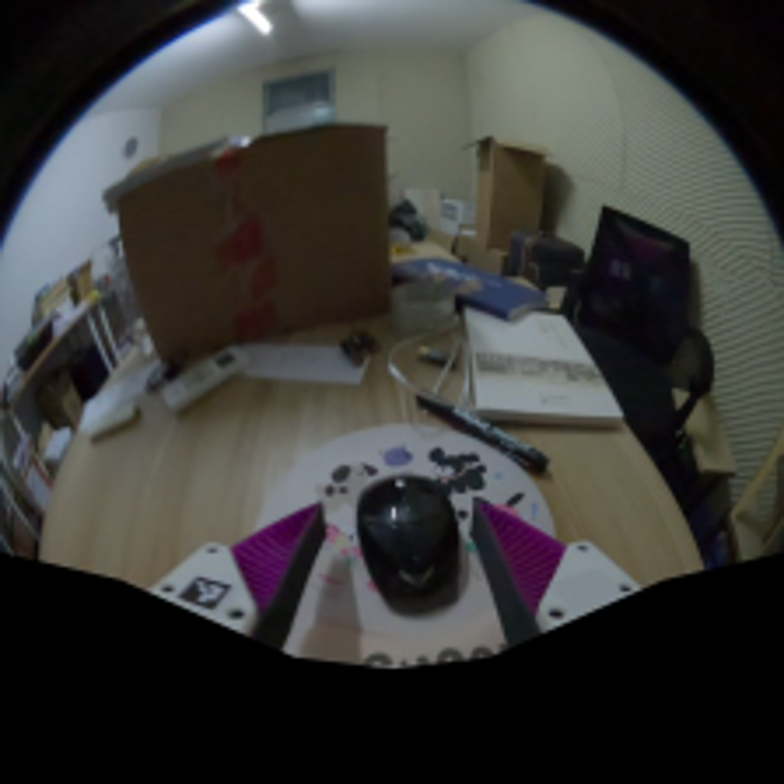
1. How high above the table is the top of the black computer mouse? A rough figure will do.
6cm
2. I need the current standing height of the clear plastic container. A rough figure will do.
4cm
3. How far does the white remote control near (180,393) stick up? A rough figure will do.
2cm
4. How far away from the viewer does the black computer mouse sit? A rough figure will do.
16cm
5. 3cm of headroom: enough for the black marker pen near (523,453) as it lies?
yes
